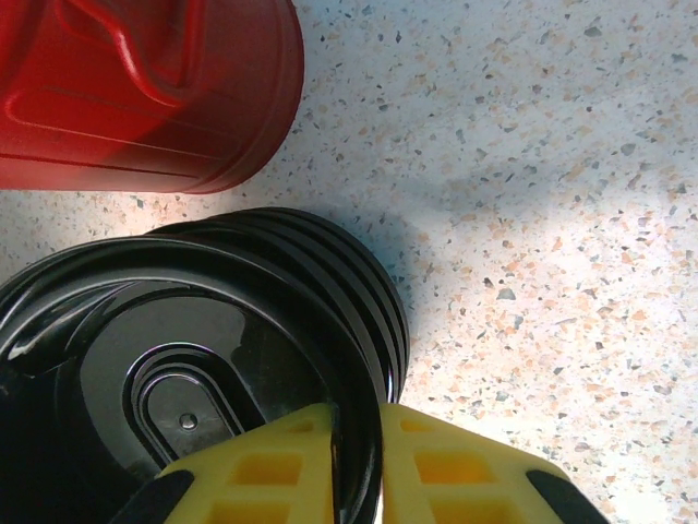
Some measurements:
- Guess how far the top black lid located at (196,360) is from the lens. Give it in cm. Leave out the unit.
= 10.2
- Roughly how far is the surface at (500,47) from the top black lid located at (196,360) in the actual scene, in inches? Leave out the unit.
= 4.9
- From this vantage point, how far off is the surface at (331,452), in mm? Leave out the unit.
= 71
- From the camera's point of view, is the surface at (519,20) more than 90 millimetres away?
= yes
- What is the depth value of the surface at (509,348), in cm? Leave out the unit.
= 14.2
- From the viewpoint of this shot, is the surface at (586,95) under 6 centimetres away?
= no
